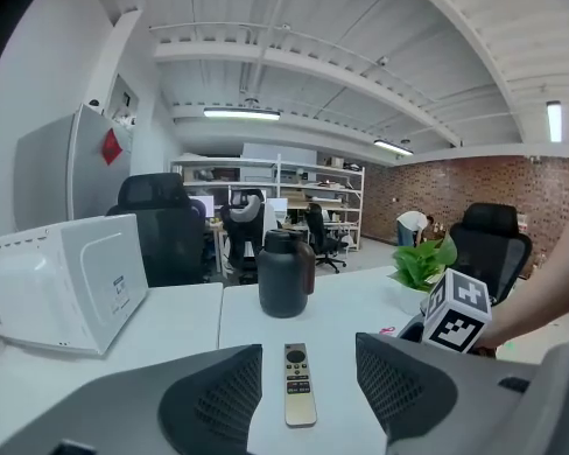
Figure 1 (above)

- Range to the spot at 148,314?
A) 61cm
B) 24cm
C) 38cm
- C
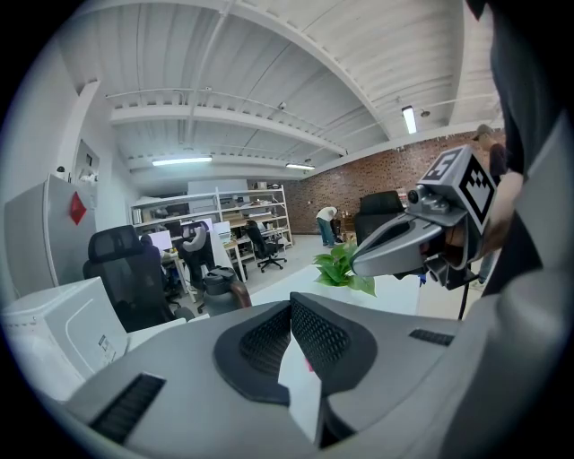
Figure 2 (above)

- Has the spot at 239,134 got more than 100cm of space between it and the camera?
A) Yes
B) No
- A
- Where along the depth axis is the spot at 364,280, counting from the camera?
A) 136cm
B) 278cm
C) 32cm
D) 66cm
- C
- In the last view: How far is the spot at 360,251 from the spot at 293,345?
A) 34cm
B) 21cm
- A
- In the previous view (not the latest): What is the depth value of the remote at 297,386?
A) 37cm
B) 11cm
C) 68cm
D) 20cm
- D
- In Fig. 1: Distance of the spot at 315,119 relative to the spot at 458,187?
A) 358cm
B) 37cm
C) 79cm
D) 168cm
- A
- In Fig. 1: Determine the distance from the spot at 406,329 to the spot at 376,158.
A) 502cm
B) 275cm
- A
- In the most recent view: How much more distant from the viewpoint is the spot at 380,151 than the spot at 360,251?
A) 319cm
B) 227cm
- A
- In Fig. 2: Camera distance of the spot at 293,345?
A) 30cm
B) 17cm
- A
